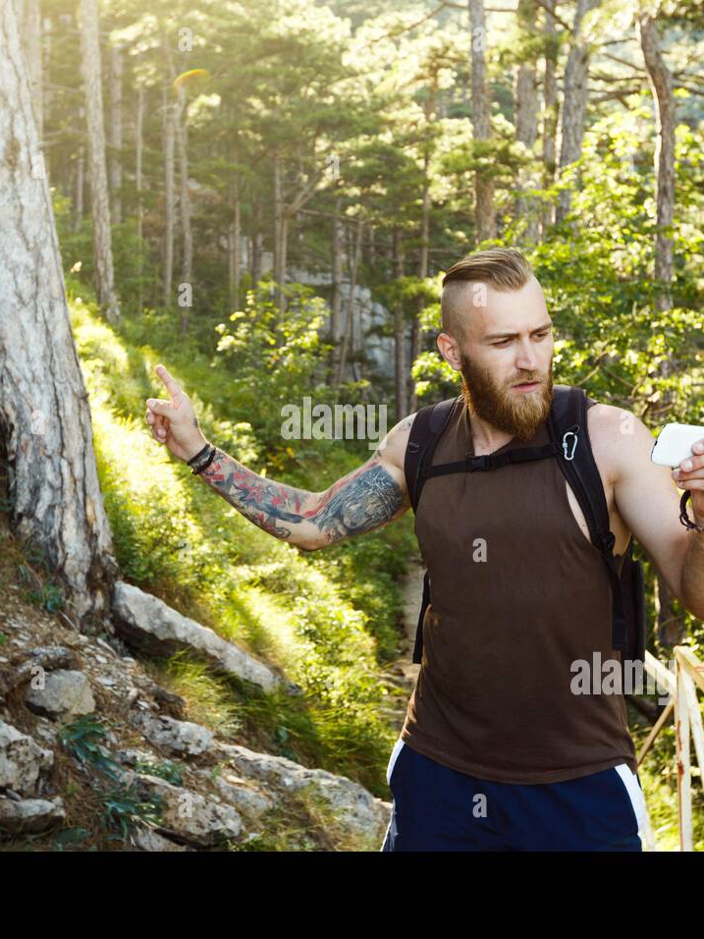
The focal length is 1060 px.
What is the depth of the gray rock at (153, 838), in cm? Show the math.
Endpoints: (127, 837), (187, 845)
True span ≈ 29.1 cm
Span in the image = √((187 - 127)² + (845 - 837)²) = 61 px
Depth = focal length × true span / span in the image = 1060 × 29.1 / 61 = 505.7 cm
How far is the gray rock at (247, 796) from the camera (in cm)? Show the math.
Endpoints: (215, 776), (268, 811)
True span ≈ 36.4 cm
Span in the image = √((268 - 215)² + (811 - 776)²) = 64 px
Depth = focal length × true span / span in the image = 1060 × 36.4 / 64 = 602.9 cm
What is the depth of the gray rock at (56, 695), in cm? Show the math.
Endpoints: (24, 699), (95, 699)
True span ≈ 38.9 cm
Span in the image = 95 - 24 = 71 px
Depth = focal length × true span / span in the image = 1060 × 38.9 / 71 = 580.8 cm
